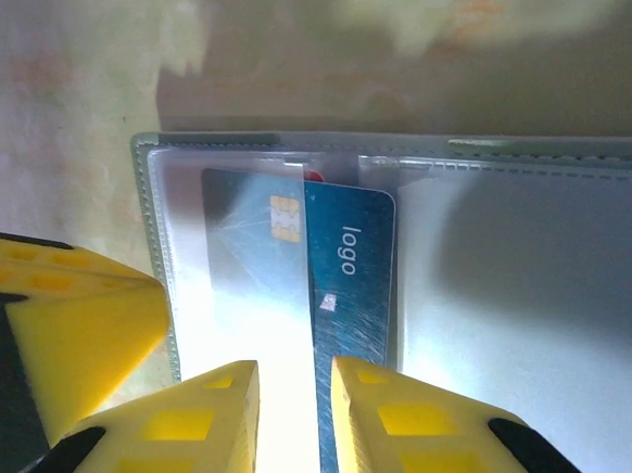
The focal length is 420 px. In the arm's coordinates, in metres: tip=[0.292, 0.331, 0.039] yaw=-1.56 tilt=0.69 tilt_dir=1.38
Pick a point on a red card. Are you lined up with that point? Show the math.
Red card: at (313, 175)
Spot straight below the gripper: (335, 344)
Gap right in the picture ≈ -0.006 m
Gap up in the picture ≈ 0.042 m
Picture right, in the arm's axes = (cos(yaw), sin(yaw)) = (cos(-1.56), sin(-1.56)) = (0.011, -1.000)
Picture up, in the arm's axes = (-sin(yaw), cos(yaw)) = (1.000, 0.011)
Move = gap right × picture right + gap up × picture up = -0.006 × (0.011, -1.000) + 0.042 × (1.000, 0.011) = (0.042, 0.006) m
New position = tip + move = (0.292, 0.331) + (0.042, 0.006) = (0.334, 0.337) m
Distance to move = √(0.042² + 0.006²) = 0.042 m
Lined up (within 0.02 m)? 0.042 ≥ 0.02, so no
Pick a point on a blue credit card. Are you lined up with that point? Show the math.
Blue credit card: at (355, 267)
Spot straight below the gripper: (335, 344)
Gap right in the picture ≈ 0.005 m
Gap up in the picture ≈ 0.022 m
Picture right, in the arm's axes = (cos(yaw), sin(yaw)) = (cos(-1.56), sin(-1.56)) = (0.011, -1.000)
Picture up, in the arm's axes = (-sin(yaw), cos(yaw)) = (1.000, 0.011)
Move = gap right × picture right + gap up × picture up = 0.005 × (0.011, -1.000) + 0.022 × (1.000, 0.011) = (0.022, -0.005) m
New position = tip + move = (0.292, 0.331) + (0.022, -0.005) = (0.314, 0.326) m
Distance to move = √(0.022² + (-0.005)²) = 0.023 m
Lined up (within 0.02 m)? 0.023 ≥ 0.02, so no
